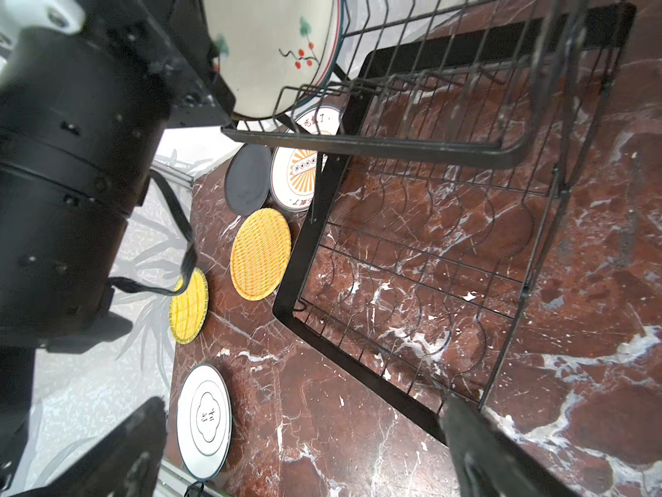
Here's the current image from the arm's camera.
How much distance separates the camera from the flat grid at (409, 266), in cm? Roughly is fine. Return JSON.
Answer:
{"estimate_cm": 40}
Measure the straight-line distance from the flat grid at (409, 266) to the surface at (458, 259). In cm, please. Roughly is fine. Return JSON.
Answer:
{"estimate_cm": 6}
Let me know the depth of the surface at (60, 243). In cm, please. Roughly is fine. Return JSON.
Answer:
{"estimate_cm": 9}
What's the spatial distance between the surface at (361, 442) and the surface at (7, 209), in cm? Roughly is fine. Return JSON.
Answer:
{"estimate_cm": 43}
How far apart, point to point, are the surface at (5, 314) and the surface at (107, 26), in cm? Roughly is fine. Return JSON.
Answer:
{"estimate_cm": 10}
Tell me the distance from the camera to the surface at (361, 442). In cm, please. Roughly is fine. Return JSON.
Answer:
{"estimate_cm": 39}
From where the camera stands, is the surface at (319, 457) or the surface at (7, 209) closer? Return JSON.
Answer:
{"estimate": "surface at (7, 209)"}
